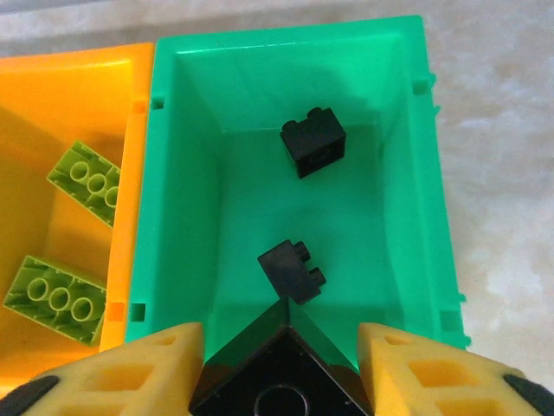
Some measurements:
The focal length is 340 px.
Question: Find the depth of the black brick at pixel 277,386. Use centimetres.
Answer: 7.8 centimetres from the camera.

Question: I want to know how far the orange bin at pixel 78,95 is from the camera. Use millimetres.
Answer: It's about 186 millimetres away.

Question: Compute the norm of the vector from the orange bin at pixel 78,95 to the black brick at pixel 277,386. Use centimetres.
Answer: Somewhere around 18.6 centimetres.

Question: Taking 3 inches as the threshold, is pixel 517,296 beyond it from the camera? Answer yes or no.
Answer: Yes

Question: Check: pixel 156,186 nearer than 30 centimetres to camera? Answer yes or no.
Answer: Yes

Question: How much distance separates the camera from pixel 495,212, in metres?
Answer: Depth: 0.196 metres.

